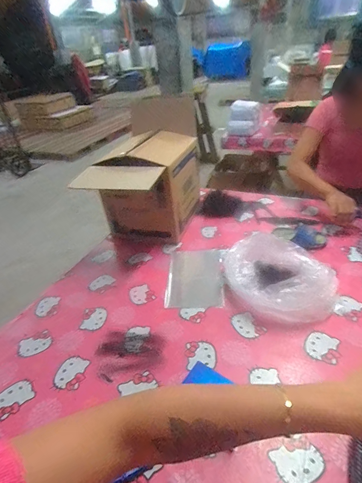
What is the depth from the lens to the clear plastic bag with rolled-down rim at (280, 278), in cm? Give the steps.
Edges: (225, 279), (338, 280)
True size across the view ≈ 30.6 cm
Size in the image = sqrt((338 - 225)^2 + (280 - 279)^2) = 113 px
Focal length ≈ 290 px
Depth = focal length * true size / size in the image = 290 * 30.6 / 113 = 78.5 cm
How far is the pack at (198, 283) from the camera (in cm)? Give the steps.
Edges: (167, 282), (224, 282)
True size across the view ≈ 18.1 cm
Size in the image = 224 - 167 = 57 px
Depth = focal length * true size / size in the image = 290 * 18.1 / 57 = 92.1 cm
